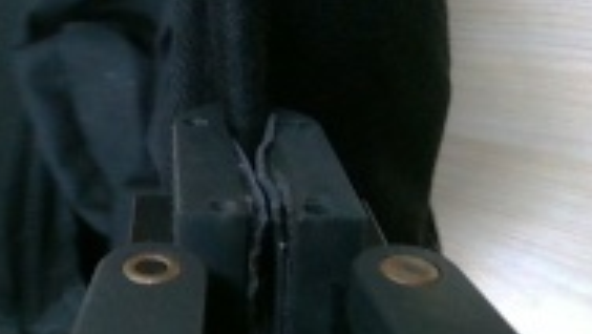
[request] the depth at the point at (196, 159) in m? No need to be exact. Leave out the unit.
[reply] 0.09
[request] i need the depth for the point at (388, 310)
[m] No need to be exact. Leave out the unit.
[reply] 0.07
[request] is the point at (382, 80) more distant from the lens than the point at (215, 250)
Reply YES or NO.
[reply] YES.
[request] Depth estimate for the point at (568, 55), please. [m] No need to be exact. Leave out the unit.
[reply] 0.23
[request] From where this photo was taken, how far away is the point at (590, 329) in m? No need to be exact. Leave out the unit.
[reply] 0.23
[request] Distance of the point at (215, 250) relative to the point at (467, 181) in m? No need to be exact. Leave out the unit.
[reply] 0.18
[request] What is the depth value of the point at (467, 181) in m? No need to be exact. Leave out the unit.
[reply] 0.25
